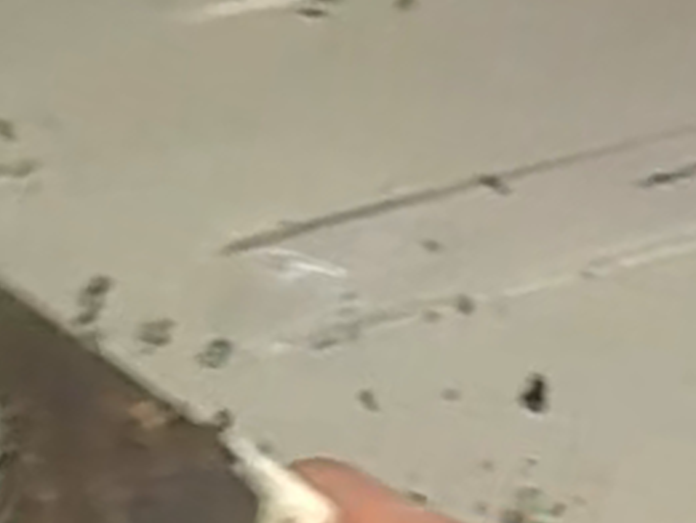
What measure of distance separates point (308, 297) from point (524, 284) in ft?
0.241

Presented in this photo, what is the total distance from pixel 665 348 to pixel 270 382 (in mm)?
132

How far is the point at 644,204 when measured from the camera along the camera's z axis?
1.705ft

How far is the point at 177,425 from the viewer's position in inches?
12.99

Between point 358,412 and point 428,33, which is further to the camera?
point 428,33

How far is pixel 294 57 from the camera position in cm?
57.6

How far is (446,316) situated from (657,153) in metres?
0.099

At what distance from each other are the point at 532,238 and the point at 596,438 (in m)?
0.078

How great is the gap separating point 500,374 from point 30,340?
0.626ft

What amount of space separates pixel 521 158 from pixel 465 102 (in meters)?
0.032

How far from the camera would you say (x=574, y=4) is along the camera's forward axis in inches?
22.73

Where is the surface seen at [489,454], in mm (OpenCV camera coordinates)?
(46, 62, 482)

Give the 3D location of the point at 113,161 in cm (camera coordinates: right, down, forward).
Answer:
(-8.4, -3.6, 56.3)

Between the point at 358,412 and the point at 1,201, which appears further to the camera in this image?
the point at 1,201

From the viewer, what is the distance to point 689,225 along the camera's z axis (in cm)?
51.2

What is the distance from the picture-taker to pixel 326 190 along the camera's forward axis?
53.7 cm

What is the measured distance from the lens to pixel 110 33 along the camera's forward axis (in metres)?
0.594

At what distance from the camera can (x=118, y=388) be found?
0.333 meters

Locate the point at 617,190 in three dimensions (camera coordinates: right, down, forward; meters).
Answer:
(0.095, -0.025, 0.525)

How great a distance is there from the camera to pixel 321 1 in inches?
23.34
